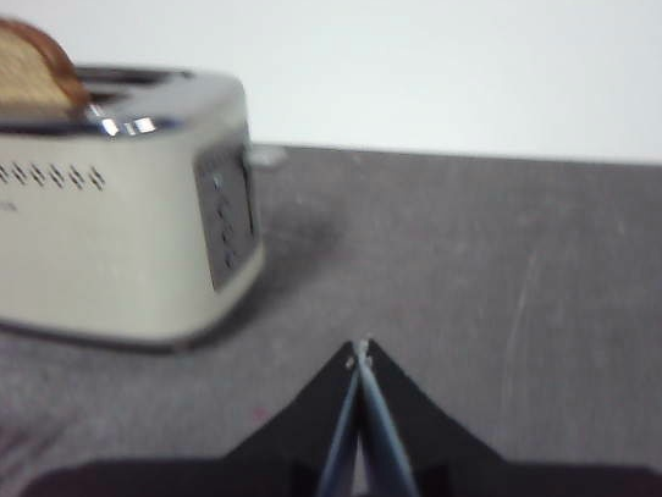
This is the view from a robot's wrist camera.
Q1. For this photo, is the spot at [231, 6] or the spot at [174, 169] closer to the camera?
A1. In the depth comparison of the spot at [231, 6] and the spot at [174, 169], the closer one is the spot at [174, 169].

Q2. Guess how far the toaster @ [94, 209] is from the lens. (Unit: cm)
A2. From the look of it, the toaster @ [94, 209] is 34.8 centimeters from the camera.

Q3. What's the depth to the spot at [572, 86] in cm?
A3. Along the camera's viewing axis, the spot at [572, 86] is 69.3 centimeters out.

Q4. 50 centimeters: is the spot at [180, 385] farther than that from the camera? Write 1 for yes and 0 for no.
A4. 0

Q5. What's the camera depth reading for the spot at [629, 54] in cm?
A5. The spot at [629, 54] appears at a camera distance of 65.9 centimeters.

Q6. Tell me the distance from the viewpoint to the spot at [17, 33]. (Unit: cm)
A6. Along the camera's viewing axis, the spot at [17, 33] is 34.2 centimeters out.

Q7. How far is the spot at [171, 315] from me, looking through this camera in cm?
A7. In camera coordinates, the spot at [171, 315] has a depth of 38.9 centimeters.

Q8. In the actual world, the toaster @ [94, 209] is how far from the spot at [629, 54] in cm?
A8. The actual distance between the toaster @ [94, 209] and the spot at [629, 54] is close to 63.5 centimeters.

